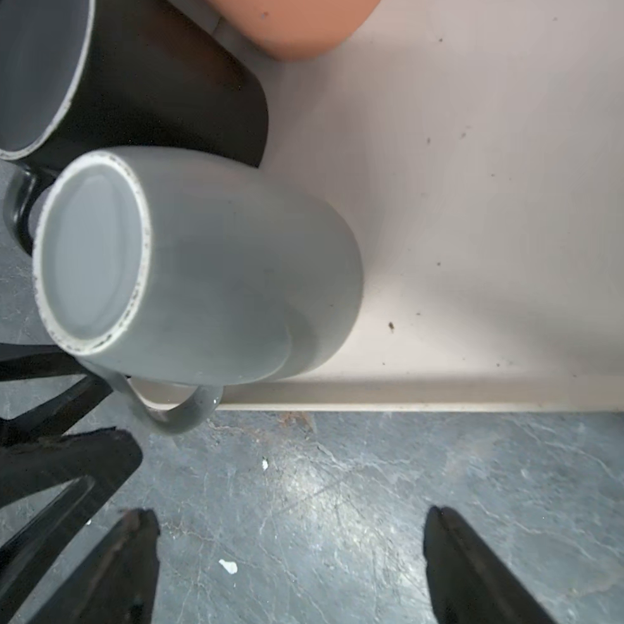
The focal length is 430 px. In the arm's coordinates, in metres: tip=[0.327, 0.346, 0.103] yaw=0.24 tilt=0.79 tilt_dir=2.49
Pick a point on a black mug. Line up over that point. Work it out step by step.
Black mug: pixel (91, 54)
Where the gripper would land: (406, 443)
Error right in the picture ≈ -0.065 m
Error up in the picture ≈ 0.122 m
Picture right, in the arm's axes = (cos(yaw), sin(yaw)) = (cos(0.24), sin(0.24)) = (0.971, 0.238)
Picture up, in the arm's axes = (-sin(yaw), cos(yaw)) = (-0.238, 0.971)
Move = error right · picture right + error up · picture up = -0.065 · (0.971, 0.238) + 0.122 · (-0.238, 0.971) = (-0.092, 0.103) m
New position = tip + move = (0.327, 0.346) + (-0.092, 0.103) = (0.235, 0.449) m
Length of the move = √((-0.092)² + 0.103²) = 0.138 m
Lined up before the move (within 0.02 m)? 0.138 ≥ 0.02, so no
